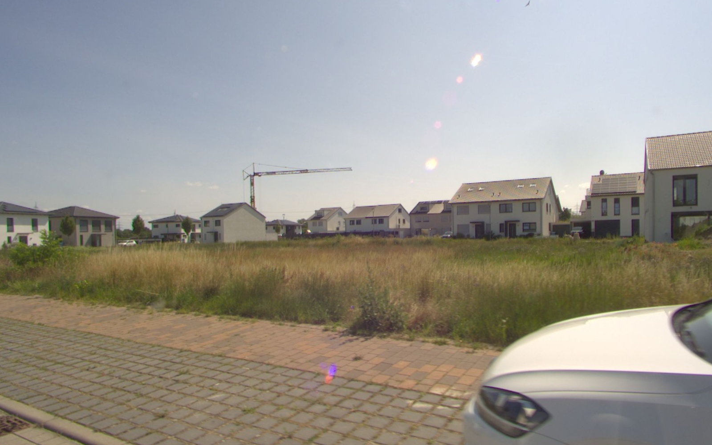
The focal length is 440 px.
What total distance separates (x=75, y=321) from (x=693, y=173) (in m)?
40.8

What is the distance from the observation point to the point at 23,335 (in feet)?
22.7

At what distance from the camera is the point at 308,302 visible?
24.4 ft

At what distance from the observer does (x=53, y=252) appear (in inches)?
597

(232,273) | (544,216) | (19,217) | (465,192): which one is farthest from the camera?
(19,217)

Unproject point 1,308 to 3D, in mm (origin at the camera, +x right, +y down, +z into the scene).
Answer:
(-7417, 1735, 9498)

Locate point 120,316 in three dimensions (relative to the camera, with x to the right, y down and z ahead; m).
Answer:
(-4.31, 1.66, 8.19)

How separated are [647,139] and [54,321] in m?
46.5

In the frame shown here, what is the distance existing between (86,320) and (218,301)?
7.20ft

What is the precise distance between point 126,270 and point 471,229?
203 ft

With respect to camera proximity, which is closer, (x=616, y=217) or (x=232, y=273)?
(x=232, y=273)

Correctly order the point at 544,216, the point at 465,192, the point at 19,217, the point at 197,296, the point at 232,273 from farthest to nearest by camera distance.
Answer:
the point at 19,217 → the point at 465,192 → the point at 544,216 → the point at 232,273 → the point at 197,296

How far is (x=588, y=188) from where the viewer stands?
205ft

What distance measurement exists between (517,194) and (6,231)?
8262 centimetres

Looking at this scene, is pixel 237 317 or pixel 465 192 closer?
pixel 237 317

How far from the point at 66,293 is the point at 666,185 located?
131 ft

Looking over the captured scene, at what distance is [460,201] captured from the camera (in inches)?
2702

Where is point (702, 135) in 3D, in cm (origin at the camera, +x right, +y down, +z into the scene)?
(3048, -739, 3720)

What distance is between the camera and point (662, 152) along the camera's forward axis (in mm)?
36383

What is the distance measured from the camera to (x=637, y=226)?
55.8 metres

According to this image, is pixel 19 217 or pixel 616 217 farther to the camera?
pixel 19 217

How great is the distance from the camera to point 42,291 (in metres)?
11.7

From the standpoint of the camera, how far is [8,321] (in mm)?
8080
